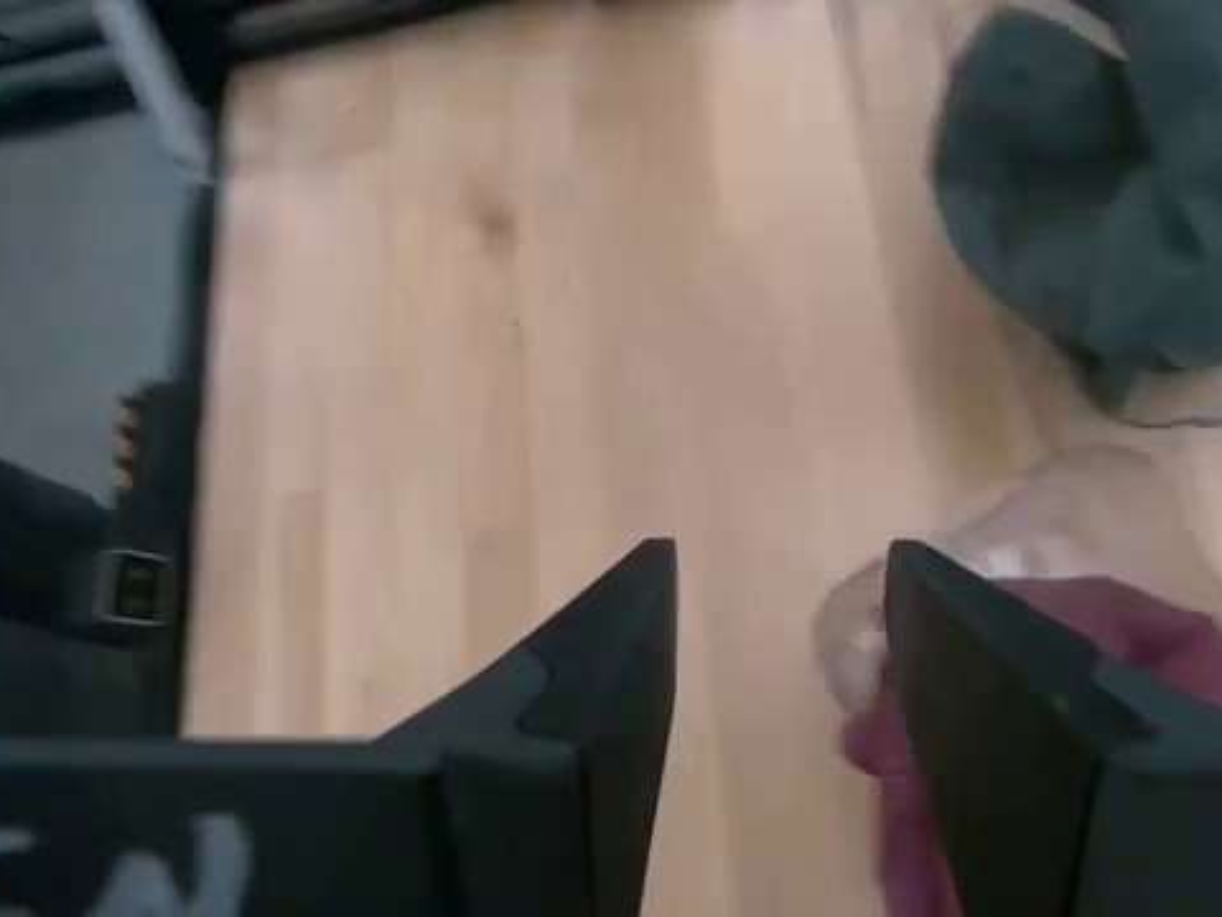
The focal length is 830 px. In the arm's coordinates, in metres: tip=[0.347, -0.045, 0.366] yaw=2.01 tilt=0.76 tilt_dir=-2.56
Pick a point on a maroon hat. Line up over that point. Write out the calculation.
Maroon hat: at (1179, 655)
Where the gripper would land: (808, 747)
Error right in the image ≈ 0.141 m
Error up in the image ≈ 0.024 m
Image right, in the arm's axes = (cos(yaw), sin(yaw)) = (cos(2.01), sin(2.01)) = (-0.425, 0.905)
Image up, in the arm's axes = (-sin(yaw), cos(yaw)) = (-0.905, -0.425)
Move = error right * image right + error up * image up = 0.141 * (-0.425, 0.905) + 0.024 * (-0.905, -0.425) = (-0.082, 0.117) m
Target = tip + move = (0.347, -0.045) + (-0.082, 0.117) = (0.265, 0.072) m
Length of the move = sqrt((-0.082)^2 + 0.117^2) = 0.143 m
Lined up already (within 0.02 m)? 0.143 >= 0.02, so no
